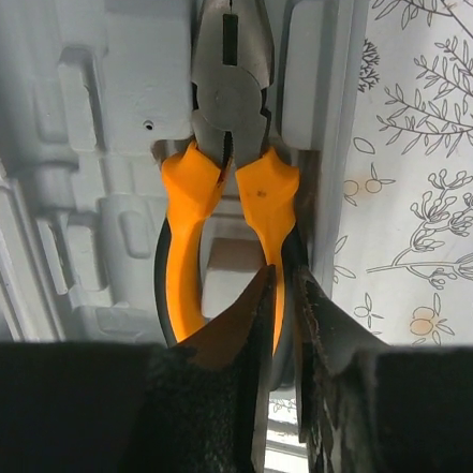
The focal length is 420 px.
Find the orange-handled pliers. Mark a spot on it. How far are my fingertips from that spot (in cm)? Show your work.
Where the fingertips would meet: at (284, 273), depth ≈ 14.9 cm
Orange-handled pliers: at (233, 60), depth ≈ 12.1 cm
Ahead = object depth − fingertip depth = 12.1 − 14.9 = -2.8 cm
Right of the fingertips ≈ -1.5 cm
Down from the fingertips ≈ -6.5 cm
Distance = √(ahead² + right² + down²) = √((-2.8)² + (-1.5)² + (-6.5)²) = 7.2 cm
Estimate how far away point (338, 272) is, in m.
0.183
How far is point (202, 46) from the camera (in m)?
0.121
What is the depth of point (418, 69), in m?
0.139
